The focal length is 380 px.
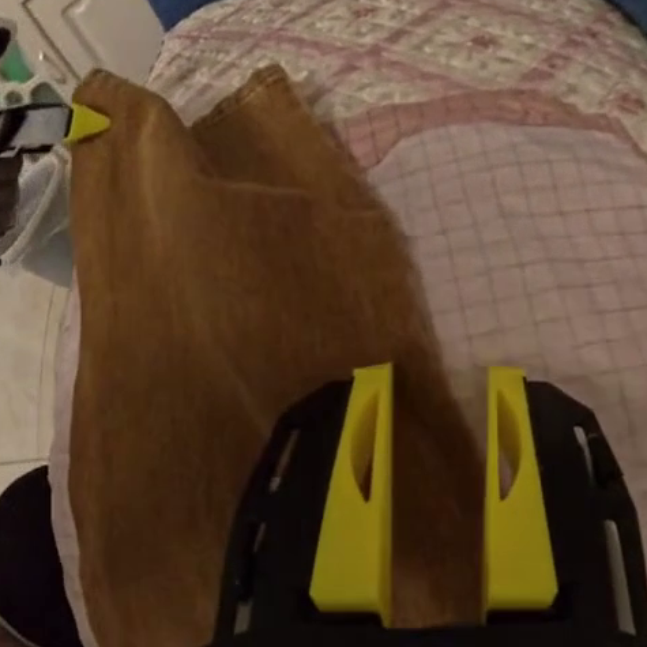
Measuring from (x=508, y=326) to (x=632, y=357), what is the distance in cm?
8.0

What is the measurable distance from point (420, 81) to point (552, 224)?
0.204 m

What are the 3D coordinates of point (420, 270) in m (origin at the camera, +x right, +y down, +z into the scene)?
(0.059, -0.034, 0.234)

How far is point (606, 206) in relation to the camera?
0.212m

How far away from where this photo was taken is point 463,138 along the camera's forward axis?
10.33 inches

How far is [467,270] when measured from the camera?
22.5 cm

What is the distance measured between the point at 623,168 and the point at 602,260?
0.093m

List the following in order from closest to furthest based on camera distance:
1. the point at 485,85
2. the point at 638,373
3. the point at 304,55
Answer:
the point at 638,373 → the point at 485,85 → the point at 304,55

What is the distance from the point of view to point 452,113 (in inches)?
11.04

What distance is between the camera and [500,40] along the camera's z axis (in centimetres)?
32.3

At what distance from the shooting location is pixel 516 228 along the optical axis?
0.225 metres

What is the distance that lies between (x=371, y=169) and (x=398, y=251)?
7.8 cm

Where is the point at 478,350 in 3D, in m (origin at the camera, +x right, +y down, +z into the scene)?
(0.087, 0.014, 0.206)

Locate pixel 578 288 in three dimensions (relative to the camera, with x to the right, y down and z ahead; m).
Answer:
(0.152, -0.026, 0.200)

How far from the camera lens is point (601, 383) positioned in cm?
17.7

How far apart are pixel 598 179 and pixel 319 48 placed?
13.43 inches

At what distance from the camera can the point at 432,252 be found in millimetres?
236

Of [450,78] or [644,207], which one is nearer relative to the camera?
[644,207]

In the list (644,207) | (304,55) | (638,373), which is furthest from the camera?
(304,55)

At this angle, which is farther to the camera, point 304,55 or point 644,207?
point 304,55

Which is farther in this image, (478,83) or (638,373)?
(478,83)

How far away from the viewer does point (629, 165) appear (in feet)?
0.719

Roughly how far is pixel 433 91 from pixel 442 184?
0.423ft
